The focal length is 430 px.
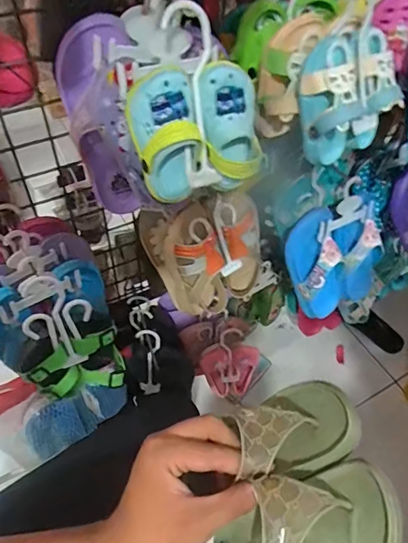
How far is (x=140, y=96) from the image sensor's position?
38.1 centimetres

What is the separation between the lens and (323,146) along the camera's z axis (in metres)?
0.502

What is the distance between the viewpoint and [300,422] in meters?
0.337

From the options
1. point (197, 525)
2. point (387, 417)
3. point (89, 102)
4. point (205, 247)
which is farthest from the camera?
point (387, 417)

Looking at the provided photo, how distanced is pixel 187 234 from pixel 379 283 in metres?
0.534

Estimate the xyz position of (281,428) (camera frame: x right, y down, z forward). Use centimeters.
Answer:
(6.0, 12.3, 33.9)

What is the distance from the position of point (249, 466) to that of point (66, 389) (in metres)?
0.346

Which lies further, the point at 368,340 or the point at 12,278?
the point at 368,340

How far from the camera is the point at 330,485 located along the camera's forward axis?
1.024 feet

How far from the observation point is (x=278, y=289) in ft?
3.203

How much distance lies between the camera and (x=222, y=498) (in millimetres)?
316

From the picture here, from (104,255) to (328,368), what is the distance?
0.708m

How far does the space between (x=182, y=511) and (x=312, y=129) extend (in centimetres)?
39.7

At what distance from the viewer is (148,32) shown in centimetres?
43.4

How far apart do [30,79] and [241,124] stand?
28.8cm

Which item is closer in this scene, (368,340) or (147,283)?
(147,283)

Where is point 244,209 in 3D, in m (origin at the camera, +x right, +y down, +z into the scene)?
(0.063, -0.096, 0.672)

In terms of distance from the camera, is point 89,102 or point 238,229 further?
point 238,229

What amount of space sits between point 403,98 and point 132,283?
565mm

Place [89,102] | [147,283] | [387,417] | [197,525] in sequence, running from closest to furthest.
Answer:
[197,525] < [89,102] < [147,283] < [387,417]

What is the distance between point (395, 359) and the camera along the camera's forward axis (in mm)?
1153

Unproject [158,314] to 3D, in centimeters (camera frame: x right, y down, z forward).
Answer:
(-9.1, 8.7, 87.4)

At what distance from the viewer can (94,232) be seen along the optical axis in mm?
726
